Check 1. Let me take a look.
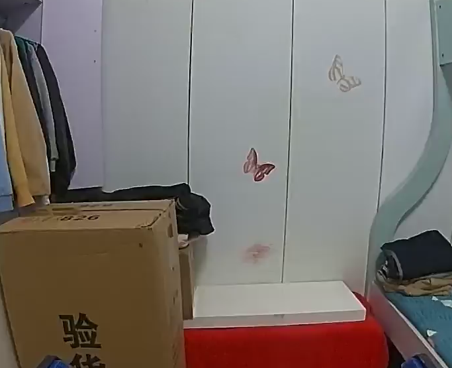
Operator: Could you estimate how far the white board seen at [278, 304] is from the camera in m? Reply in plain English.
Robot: Somewhere near 1.51 m.
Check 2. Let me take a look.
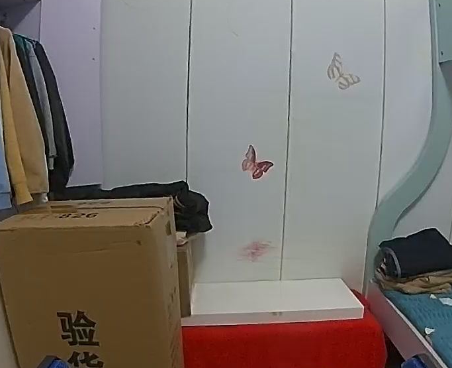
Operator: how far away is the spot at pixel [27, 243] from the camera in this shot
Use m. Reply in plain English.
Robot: Looks like 0.92 m.
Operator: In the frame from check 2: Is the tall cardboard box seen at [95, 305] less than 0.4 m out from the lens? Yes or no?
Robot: No
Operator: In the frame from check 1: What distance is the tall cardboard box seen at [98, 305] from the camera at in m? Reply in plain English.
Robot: Estimated at 0.95 m.
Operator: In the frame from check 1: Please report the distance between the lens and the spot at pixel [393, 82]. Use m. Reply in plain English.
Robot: I'd say 1.61 m.
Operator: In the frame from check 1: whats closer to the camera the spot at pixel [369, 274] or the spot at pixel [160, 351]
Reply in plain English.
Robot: Looks like the spot at pixel [160, 351].
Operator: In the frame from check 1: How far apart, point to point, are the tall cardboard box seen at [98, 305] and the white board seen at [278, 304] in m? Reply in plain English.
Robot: Around 0.78 m.
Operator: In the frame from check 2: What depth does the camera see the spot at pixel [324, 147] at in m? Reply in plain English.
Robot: Somewhere near 1.65 m.
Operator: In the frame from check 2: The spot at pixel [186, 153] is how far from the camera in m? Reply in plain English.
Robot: The depth is 1.64 m.
